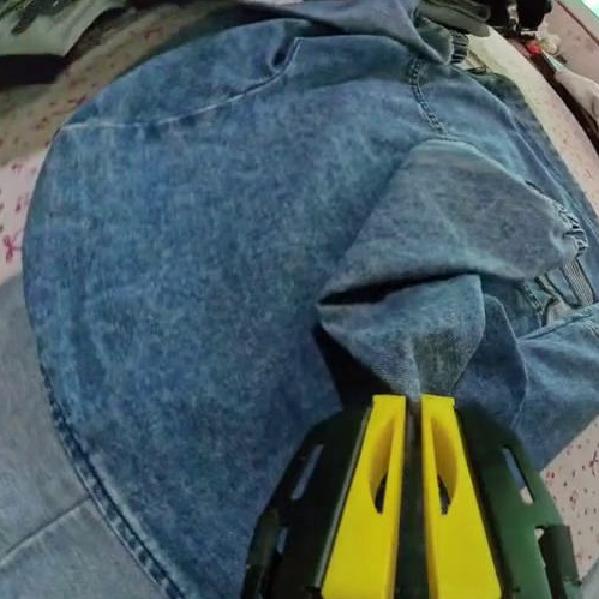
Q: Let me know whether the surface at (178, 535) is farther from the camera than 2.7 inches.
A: yes
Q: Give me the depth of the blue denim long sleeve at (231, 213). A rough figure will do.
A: about 9 inches
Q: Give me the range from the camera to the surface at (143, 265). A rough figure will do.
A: about 7 inches
